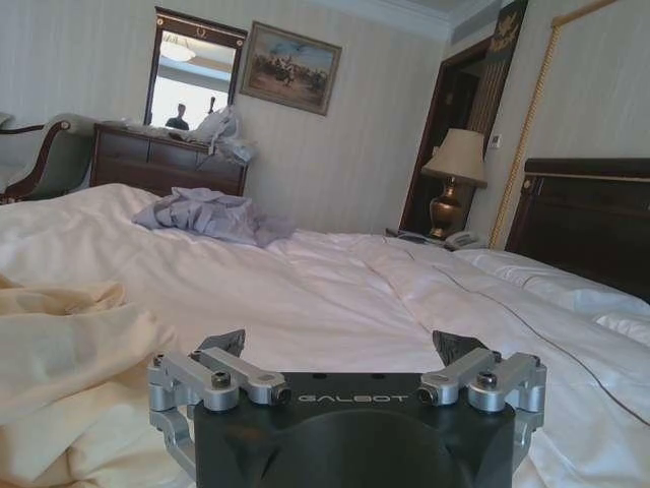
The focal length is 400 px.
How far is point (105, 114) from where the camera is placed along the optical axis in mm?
3343

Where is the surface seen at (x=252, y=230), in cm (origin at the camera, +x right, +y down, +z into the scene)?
(-22.4, -5.4, 130.2)

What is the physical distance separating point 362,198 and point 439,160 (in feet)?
4.467

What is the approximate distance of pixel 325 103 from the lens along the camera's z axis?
11.850 feet

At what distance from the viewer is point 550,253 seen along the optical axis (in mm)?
1926

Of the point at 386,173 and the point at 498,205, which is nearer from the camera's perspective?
the point at 498,205

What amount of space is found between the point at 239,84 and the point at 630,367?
11.369 feet

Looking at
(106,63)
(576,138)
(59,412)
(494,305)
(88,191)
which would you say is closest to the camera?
(59,412)

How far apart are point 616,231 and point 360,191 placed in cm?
243.0

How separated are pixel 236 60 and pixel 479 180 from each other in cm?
227.3

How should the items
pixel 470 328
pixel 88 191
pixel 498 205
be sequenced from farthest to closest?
1. pixel 498 205
2. pixel 88 191
3. pixel 470 328

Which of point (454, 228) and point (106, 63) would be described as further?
point (106, 63)

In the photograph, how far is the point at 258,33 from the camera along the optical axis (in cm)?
339.6

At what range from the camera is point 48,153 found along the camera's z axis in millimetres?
2690

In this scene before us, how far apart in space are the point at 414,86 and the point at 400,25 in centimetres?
54.3

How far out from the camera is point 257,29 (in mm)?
3389

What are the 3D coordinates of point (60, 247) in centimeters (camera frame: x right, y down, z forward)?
(-51.9, 0.2, 78.6)

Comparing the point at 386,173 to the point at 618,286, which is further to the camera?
the point at 386,173

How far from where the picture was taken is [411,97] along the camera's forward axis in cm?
372.7

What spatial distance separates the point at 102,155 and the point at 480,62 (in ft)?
10.132

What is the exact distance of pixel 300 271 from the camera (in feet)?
3.459

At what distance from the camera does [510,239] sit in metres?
2.198

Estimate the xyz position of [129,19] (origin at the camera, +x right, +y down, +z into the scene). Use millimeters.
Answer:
(-1566, -1855, 3225)
